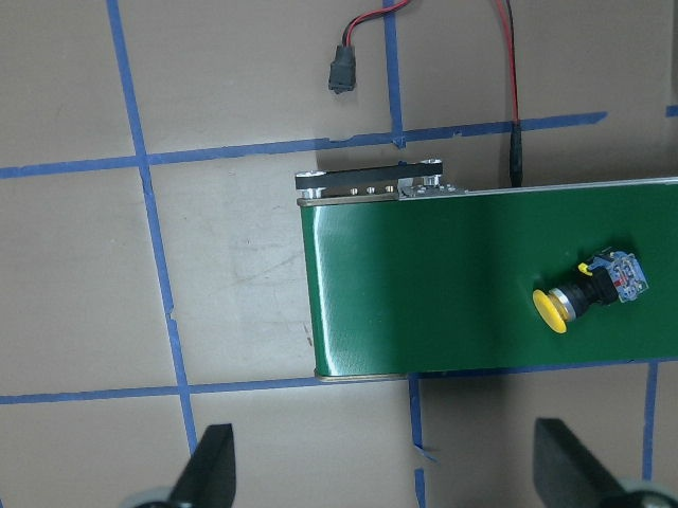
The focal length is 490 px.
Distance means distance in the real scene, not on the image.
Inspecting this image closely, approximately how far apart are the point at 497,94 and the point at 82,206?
1.315 ft

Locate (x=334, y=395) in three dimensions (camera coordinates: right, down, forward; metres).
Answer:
(-0.008, 0.146, 0.513)

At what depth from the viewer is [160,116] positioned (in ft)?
1.474

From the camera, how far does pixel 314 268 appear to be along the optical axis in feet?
1.327

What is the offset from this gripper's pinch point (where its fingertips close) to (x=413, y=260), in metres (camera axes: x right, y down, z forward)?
(0.046, -0.053, 0.238)

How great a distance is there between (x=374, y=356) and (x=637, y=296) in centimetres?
21.3

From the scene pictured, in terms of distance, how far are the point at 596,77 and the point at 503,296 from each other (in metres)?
0.211

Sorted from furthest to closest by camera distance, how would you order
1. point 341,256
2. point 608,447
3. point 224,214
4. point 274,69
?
point 608,447 > point 224,214 > point 274,69 > point 341,256

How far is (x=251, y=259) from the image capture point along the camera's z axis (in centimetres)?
48.1

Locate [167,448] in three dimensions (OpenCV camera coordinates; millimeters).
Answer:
(-190, 210, 536)

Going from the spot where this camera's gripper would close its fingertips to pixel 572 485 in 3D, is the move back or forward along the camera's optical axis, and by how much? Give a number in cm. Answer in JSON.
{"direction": "back", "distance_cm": 4.0}

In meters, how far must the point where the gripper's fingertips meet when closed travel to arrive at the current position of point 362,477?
0.420

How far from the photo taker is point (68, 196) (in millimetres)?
471

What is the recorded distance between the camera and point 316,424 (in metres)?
0.523

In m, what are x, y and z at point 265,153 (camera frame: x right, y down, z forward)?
(-0.071, -0.094, 0.454)

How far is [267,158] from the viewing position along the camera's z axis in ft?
1.494

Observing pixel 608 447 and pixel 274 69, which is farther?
pixel 608 447

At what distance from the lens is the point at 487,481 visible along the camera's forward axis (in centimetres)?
53.2

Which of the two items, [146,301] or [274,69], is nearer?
[274,69]

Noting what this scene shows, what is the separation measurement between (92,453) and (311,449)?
0.798ft

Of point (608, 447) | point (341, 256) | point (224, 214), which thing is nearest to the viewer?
point (341, 256)

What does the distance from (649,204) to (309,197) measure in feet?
0.875

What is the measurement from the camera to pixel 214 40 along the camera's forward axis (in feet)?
1.415

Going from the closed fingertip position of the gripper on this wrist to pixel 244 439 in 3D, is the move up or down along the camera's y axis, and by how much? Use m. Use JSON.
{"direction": "down", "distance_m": 0.141}

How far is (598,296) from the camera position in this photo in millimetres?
386

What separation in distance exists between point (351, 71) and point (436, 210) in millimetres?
144
